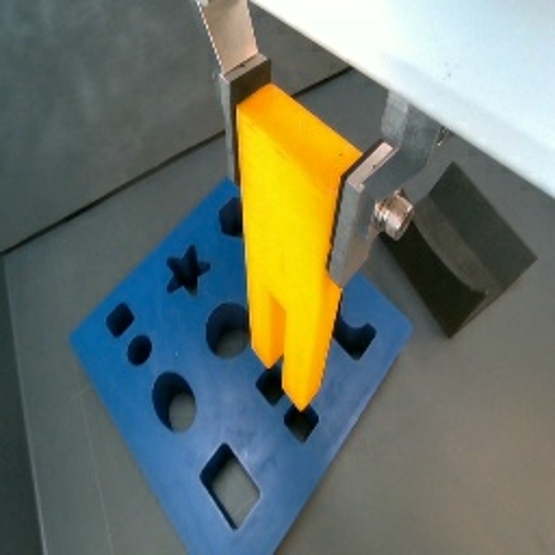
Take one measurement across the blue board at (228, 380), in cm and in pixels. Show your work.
Real span ≈ 23.5 cm
Opposite edges: (109, 295), (333, 456)
Span in the image = √((333 - 109)² + (456 - 295)²) = 276 px
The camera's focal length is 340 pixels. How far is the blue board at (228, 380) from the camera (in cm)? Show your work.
Distance from the camera = focal length · real span / span in the image = 340 · 23.5 / 276 = 28.9 cm
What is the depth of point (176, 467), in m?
0.270
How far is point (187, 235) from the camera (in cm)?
35.5
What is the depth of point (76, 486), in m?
0.313
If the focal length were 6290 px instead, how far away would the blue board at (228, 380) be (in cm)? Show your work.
Distance from the camera = focal length · real span / span in the image = 6290 · 23.5 / 276 = 535.6 cm
